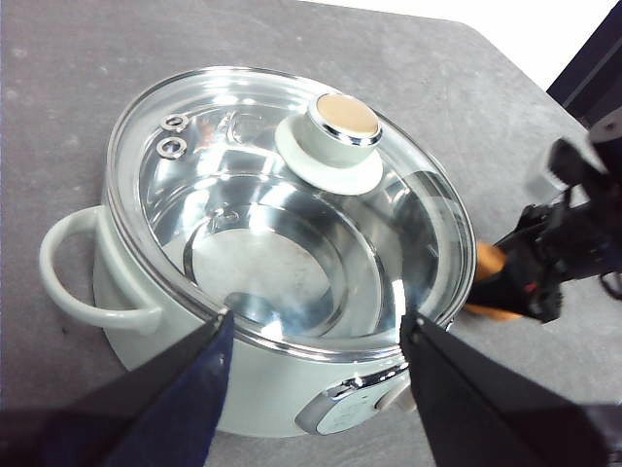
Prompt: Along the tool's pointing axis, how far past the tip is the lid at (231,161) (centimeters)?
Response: About 22.5 cm.

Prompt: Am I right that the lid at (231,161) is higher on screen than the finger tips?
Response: Yes.

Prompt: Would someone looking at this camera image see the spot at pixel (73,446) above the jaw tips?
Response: No.

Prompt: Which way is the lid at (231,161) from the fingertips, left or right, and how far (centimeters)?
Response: Best guess: 6.7 cm left.

